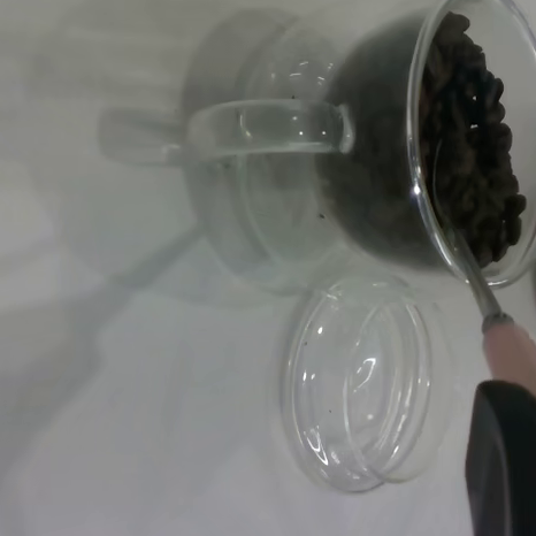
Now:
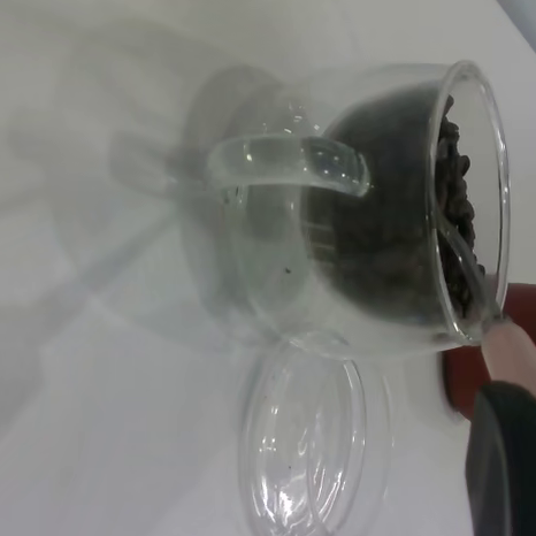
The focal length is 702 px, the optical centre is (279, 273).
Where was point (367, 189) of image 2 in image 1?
[351, 142]
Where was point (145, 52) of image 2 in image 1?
[128, 20]
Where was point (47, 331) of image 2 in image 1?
[53, 316]
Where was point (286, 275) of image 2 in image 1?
[321, 220]
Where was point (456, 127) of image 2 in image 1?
[479, 48]
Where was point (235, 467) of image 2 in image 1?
[277, 416]
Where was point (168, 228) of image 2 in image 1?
[175, 196]
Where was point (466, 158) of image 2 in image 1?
[499, 81]
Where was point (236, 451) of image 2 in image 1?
[277, 401]
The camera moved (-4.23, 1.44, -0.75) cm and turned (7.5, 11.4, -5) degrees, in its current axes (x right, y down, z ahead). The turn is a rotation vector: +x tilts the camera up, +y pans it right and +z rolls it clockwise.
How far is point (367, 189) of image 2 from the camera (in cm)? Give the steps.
Match in image 1: (351, 142)
Lens distortion: small
Without the rotation = (351, 142) rotated by (-7.5, -11.4, 5) degrees = (218, 236)
Parallax in x = 218 - 367 = -149 px
Pixels from centre = 218 - 279 = -61 px
Depth = (focal length * move right - pixels from centre * move ahead) / parallax = (702 * (-4.23) - (-61) * (-0.75)) / (-149) = (-2969.46 - 45.75) / (-149) = -3015.21 / (-149) = 20.2 cm
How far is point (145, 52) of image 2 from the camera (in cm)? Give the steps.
Match in image 1: (128, 20)
Lens distortion: small
Without the rotation = (128, 20) rotated by (-7.5, -11.4, 5) degrees = (3, 89)
Parallax in x = 3 - 145 = -142 px
Pixels from centre = 3 - 279 = -276 px
Depth = (focal length * move right - pixels from centre * move ahead) / parallax = (702 * (-4.23) - (-276) * (-0.75)) / (-142) = (-2969.46 - 207) / (-142) = -3176.46 / (-142) = 22.4 cm
